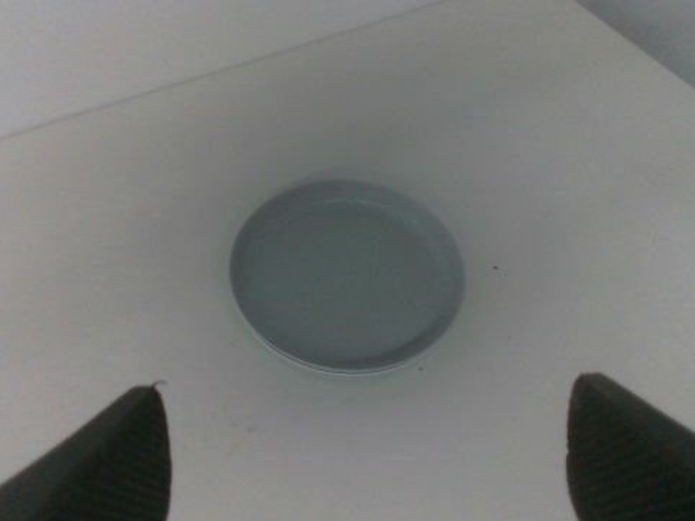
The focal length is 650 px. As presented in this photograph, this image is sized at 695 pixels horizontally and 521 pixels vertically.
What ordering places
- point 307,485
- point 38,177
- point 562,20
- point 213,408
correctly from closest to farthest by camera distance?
point 307,485 < point 213,408 < point 38,177 < point 562,20

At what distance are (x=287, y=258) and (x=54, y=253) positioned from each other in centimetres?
18.7

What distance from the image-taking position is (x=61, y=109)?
24.58 inches

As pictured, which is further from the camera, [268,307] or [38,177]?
[38,177]

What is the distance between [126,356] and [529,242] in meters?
0.345

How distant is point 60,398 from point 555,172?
0.469 metres

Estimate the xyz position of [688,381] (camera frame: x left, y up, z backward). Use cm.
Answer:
(-26.1, -9.3, -50.1)

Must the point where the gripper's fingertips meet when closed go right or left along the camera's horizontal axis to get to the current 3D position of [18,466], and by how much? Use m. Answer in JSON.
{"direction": "left", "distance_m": 0.219}

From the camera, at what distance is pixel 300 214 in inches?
22.47

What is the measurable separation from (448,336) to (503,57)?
37.2 centimetres

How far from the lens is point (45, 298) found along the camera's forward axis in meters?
0.508

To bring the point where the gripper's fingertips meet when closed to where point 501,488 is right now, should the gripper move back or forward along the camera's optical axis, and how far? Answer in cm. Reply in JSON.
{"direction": "forward", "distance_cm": 32.4}

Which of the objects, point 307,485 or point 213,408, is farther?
point 213,408

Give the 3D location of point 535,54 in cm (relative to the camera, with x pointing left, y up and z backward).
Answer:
(-21.0, 23.1, -73.7)

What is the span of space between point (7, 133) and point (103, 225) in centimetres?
14.8

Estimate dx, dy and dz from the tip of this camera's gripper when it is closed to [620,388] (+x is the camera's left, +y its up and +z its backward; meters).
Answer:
(-0.040, 0.008, 0.012)

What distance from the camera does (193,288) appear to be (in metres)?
0.523

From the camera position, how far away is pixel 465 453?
45.5cm

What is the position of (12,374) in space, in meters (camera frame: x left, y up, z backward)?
(0.237, -0.081, -0.469)

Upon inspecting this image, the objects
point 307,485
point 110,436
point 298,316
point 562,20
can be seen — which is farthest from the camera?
point 562,20

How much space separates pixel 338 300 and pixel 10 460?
25.1cm

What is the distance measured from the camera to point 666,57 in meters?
0.884

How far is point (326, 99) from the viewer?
670 millimetres

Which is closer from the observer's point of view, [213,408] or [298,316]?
[213,408]

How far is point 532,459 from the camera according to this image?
0.456 metres

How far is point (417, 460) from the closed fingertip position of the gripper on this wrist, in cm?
35.1

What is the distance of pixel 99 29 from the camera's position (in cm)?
58.8
